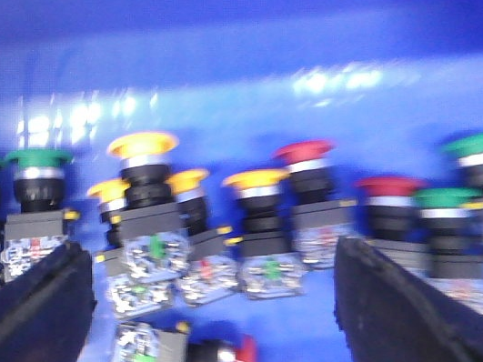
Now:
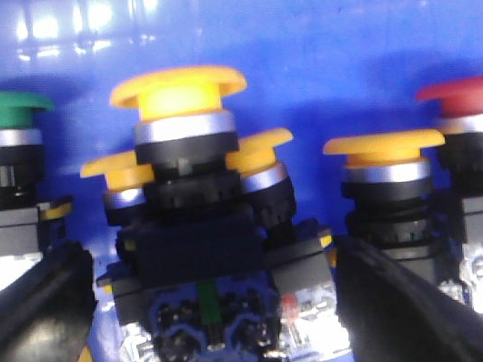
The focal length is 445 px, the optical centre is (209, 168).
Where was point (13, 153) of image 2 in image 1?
[49, 181]
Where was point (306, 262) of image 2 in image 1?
[213, 240]
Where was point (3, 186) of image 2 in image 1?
[43, 198]
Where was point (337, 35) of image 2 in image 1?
[235, 123]
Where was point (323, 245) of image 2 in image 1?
[224, 232]
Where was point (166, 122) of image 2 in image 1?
[136, 157]
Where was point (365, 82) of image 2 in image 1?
[251, 148]
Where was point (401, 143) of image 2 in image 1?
[262, 175]
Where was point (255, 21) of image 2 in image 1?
[189, 115]
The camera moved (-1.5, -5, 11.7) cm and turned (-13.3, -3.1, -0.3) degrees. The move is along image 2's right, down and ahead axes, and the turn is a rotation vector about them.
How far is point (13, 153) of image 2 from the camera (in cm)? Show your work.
Same point in image 1: (49, 181)
Lens distortion: small
Without the rotation = (49, 181) rotated by (13.3, 3.1, 0.3) degrees = (73, 76)
Parallax in y = 76 - 153 = -77 px
Pixels from centre = 76 - 168 = -92 px
Depth = (focal length * move down - pixels from centre * move ahead) / parallax = (445 * (-5) - (-92) * 11.7) / (-77) = (-2225 - (-1076.4)) / (-77) = -1148.6 / (-77) = 14.9 cm
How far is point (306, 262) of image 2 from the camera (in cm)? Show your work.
Same point in image 1: (213, 240)
Lens distortion: small
Without the rotation = (213, 240) rotated by (13.3, 3.1, 0.3) degrees = (237, 136)
Parallax in y = 136 - 262 = -126 px
Pixels from centre = 136 - 168 = -32 px
Depth = (focal length * move down - pixels from centre * move ahead) / parallax = (445 * (-5) - (-32) * 11.7) / (-126) = (-2225 - (-374.4)) / (-126) = -1850.6 / (-126) = 14.7 cm
